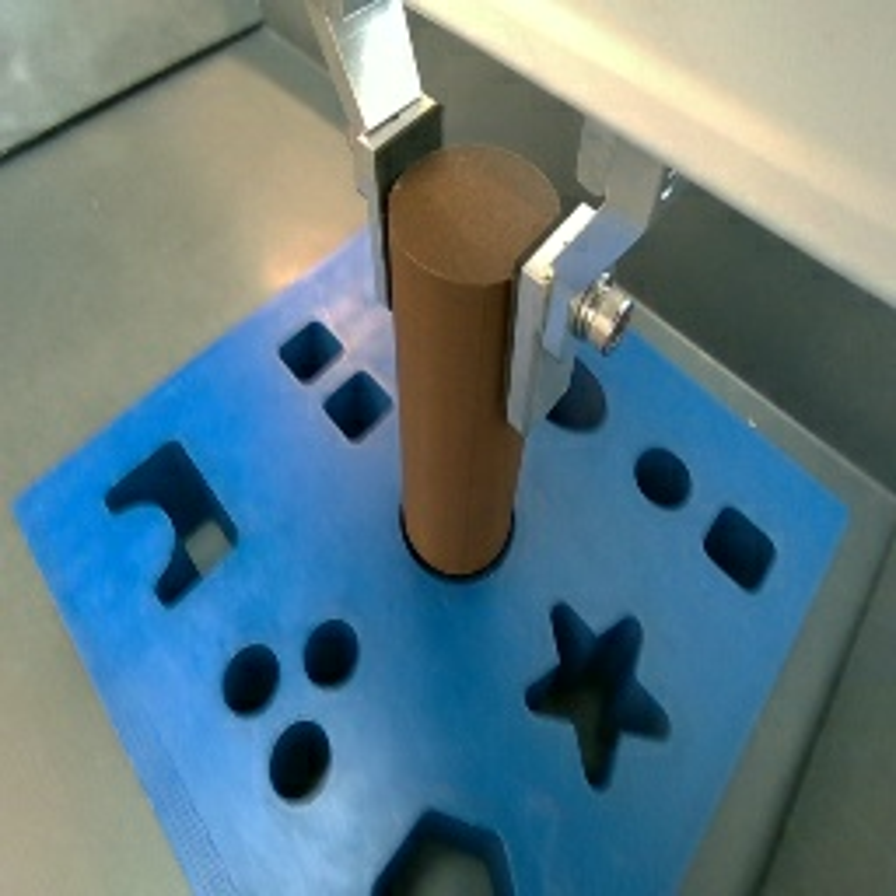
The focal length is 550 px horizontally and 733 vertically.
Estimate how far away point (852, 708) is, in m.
0.213
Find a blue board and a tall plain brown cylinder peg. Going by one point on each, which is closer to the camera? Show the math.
Blue board: at (295, 701), depth ≈ 17.3 cm
Tall plain brown cylinder peg: at (463, 222), depth ≈ 11.6 cm
Comparison: 11.6 < 17.3
Closer: tall plain brown cylinder peg
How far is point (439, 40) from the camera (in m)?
0.363
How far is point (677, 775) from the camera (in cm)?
16.6
